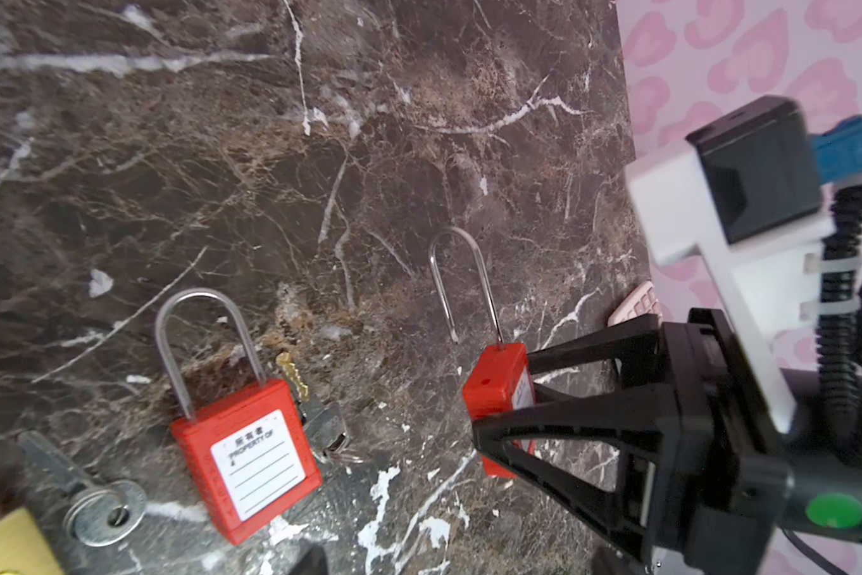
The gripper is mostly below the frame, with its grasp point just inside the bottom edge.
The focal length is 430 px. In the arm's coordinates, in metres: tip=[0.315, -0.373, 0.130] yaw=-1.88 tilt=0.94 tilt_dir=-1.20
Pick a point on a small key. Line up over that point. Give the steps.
Small key: at (103, 517)
Spot straight below the gripper: (259, 485)
Error right in the picture ≈ -0.044 m
Error up in the picture ≈ -0.005 m
Picture right, in the arm's axes = (cos(yaw), sin(yaw)) = (cos(-1.88), sin(-1.88)) = (-0.304, -0.953)
Picture up, in the arm's axes = (-sin(yaw), cos(yaw)) = (0.953, -0.304)
Move = error right · picture right + error up · picture up = -0.044 · (-0.304, -0.953) + (-0.005) · (0.953, -0.304) = (0.009, 0.043) m
Target = tip + move = (0.315, -0.373) + (0.009, 0.043) = (0.324, -0.330) m
Distance to move = √(0.009² + 0.043²) = 0.044 m
Already lined up (within 0.02 m)? 0.044 ≥ 0.02, so no
